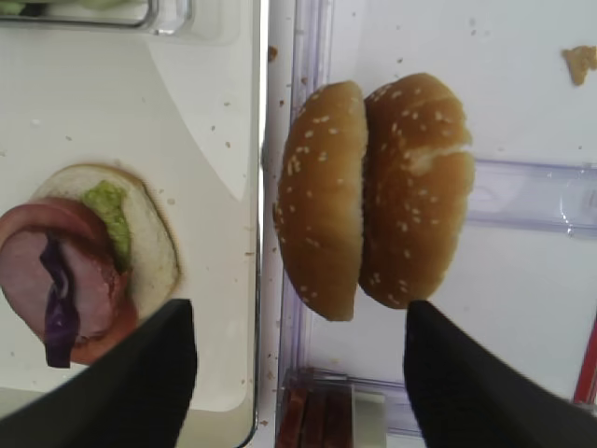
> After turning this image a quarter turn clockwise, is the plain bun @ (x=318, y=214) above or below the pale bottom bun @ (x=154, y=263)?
Below.
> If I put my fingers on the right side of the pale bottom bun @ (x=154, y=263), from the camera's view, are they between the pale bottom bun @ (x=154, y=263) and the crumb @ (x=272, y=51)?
Yes.
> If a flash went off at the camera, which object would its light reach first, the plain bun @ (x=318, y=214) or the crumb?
The plain bun.
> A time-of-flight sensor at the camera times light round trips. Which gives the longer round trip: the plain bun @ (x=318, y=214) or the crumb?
The crumb.
